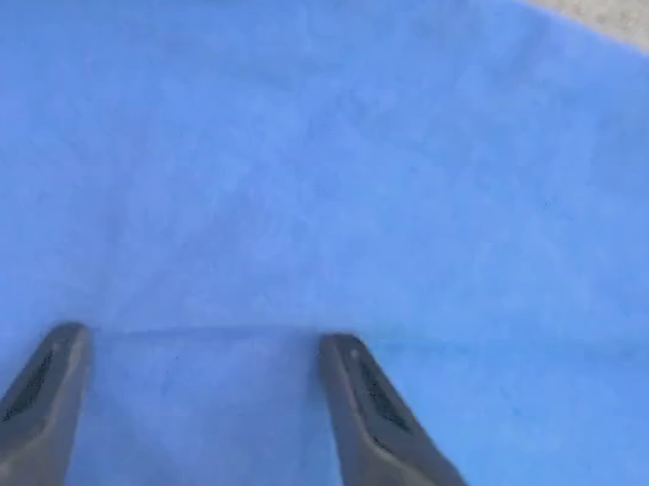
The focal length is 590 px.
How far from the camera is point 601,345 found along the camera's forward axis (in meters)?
0.119

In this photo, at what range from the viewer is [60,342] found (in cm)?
8.6

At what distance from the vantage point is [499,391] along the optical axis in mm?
113

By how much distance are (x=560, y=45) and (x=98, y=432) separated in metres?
0.107

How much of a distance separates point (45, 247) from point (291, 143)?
0.152 ft

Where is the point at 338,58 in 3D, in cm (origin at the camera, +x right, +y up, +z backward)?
(0.2, 3.3, -11.1)

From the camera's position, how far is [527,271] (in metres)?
0.116

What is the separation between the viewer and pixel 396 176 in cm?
11.2

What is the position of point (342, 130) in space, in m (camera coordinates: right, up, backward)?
(0.003, 0.020, -0.110)

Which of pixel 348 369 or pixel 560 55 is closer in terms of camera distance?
pixel 348 369

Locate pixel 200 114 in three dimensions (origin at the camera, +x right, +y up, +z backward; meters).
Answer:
(-0.021, 0.022, -0.104)

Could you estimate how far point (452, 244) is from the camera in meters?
0.113

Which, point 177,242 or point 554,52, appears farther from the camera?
point 554,52

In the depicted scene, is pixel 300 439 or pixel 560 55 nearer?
pixel 300 439

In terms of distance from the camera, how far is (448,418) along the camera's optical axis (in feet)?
0.360

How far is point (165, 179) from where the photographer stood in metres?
0.101

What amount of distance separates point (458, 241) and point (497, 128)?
22 millimetres

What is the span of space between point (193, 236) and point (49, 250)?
0.080 ft

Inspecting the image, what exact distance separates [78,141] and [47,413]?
4.7cm

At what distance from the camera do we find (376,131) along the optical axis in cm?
11.2

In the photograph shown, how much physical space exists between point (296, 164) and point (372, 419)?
46mm
